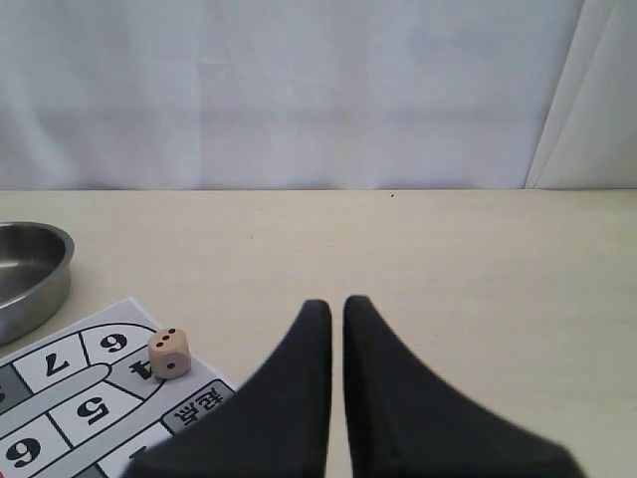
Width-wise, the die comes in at 0.029 metres.
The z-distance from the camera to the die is 0.383 metres.
